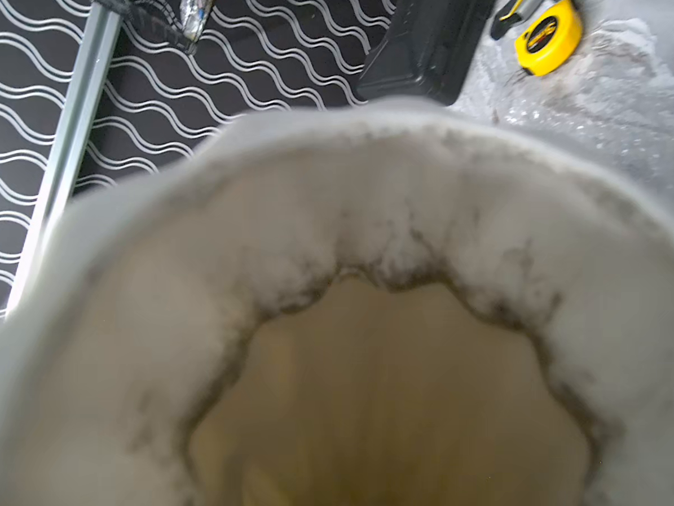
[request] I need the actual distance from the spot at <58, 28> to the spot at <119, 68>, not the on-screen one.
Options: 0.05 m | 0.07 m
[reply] 0.07 m
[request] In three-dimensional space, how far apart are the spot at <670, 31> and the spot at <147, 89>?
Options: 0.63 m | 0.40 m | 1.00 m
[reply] 0.63 m
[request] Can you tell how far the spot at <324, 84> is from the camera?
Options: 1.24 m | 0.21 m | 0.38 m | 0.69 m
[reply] 0.69 m
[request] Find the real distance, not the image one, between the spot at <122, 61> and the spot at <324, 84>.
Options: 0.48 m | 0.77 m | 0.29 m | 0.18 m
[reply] 0.29 m
